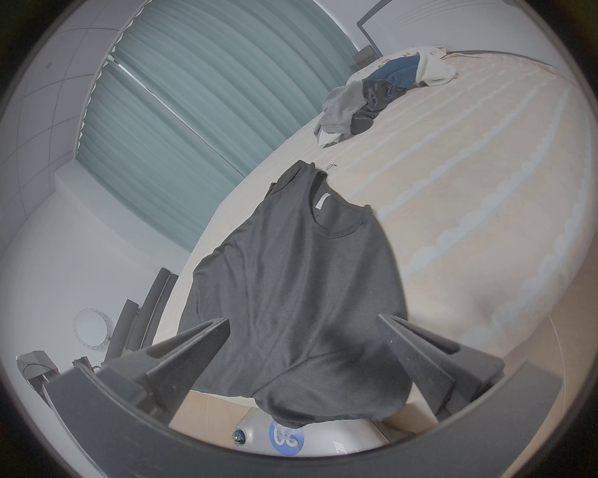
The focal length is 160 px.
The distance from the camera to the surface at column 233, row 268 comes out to 34.9cm.
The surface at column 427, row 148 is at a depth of 17.7cm.
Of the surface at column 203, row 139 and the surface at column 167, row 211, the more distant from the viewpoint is the surface at column 167, row 211.
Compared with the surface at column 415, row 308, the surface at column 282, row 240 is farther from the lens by 17.7cm.
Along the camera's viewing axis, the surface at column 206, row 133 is 128.2cm out.
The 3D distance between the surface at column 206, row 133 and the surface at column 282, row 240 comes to 170.4cm.
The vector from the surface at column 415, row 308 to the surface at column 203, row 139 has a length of 192.3cm.
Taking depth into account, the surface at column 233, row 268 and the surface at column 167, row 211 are 219.5cm apart.
